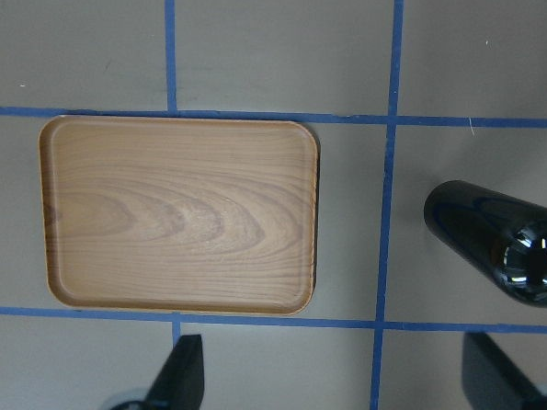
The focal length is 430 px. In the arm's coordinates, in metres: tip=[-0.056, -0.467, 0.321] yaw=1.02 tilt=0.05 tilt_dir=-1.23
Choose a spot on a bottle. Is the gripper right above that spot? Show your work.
Bottle: pixel (526, 244)
Going straight down, the gripper lands at: (316, 200)
Gap right in the image: about 0.140 m
Gap up in the image: about 0.001 m
Image right, in the arm's axes = (cos(yaw), sin(yaw)) = (cos(1.02), sin(1.02)) = (0.523, 0.852)
Image up, in the arm's axes = (-sin(yaw), cos(yaw)) = (-0.852, 0.523)
Move = gap right * image right + gap up * image up = 0.140 * (0.523, 0.852) + 0.001 * (-0.852, 0.523) = (0.072, 0.120) m
Target = tip + move = (-0.056, -0.467) + (0.072, 0.120) = (0.016, -0.347) m
Distance to move = sqrt(0.072^2 + 0.120^2) = 0.140 m
Lined up (within 0.02 m)? 0.140 >= 0.02, so no
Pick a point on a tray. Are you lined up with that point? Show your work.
Tray: pixel (172, 214)
Going straight down, the gripper lands at: (316, 200)
Gap right in the image: about -0.166 m
Gap up in the image: about -0.016 m
Image right, in the arm's axes = (cos(yaw), sin(yaw)) = (cos(1.02), sin(1.02)) = (0.523, 0.852)
Image up, in the arm's axes = (-sin(yaw), cos(yaw)) = (-0.852, 0.523)
Move = gap right * image right + gap up * image up = -0.166 * (0.523, 0.852) + (-0.016) * (-0.852, 0.523) = (-0.073, -0.150) m
Target = tip + move = (-0.056, -0.467) + (-0.073, -0.150) = (-0.129, -0.617) m
Distance to move = sqrt((-0.073)^2 + (-0.150)^2) = 0.167 m
Lined up (within 0.02 m)? 0.167 >= 0.02, so no
